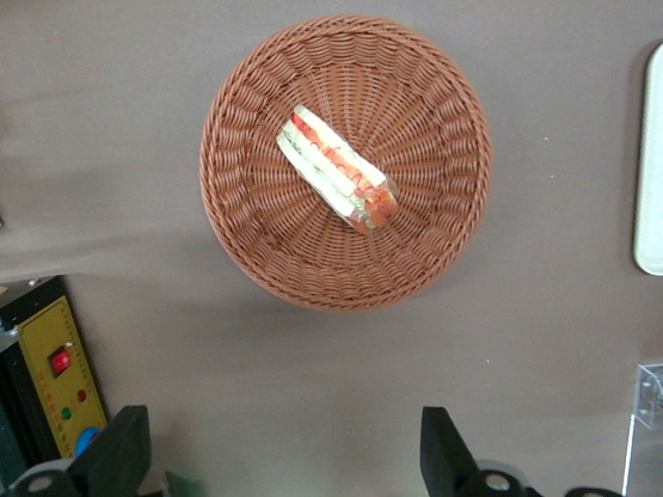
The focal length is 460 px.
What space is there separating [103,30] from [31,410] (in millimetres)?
390

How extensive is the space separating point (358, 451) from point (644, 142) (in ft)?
1.659

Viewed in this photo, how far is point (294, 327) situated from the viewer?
0.566 metres

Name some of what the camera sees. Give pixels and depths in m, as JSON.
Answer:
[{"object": "sandwich", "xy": [335, 171], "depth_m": 0.416}, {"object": "basket", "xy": [249, 225], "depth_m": 0.506}]

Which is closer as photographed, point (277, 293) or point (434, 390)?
point (277, 293)

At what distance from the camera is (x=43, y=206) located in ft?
1.705

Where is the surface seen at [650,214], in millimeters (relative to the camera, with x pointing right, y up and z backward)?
(369, 39, -541)

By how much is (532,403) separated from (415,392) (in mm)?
157

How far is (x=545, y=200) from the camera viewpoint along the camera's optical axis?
1.762ft

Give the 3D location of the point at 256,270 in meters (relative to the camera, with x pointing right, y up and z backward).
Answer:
(-0.080, -0.024, -0.489)

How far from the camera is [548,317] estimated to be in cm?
57.3

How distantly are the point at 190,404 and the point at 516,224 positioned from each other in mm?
462

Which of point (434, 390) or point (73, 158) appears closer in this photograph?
point (73, 158)

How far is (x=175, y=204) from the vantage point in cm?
52.5

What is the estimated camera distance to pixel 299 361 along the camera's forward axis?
577mm

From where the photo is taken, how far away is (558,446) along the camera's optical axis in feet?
2.033

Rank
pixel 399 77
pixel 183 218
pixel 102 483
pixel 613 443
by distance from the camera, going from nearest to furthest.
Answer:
1. pixel 102 483
2. pixel 399 77
3. pixel 183 218
4. pixel 613 443

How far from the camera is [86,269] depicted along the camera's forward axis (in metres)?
0.539
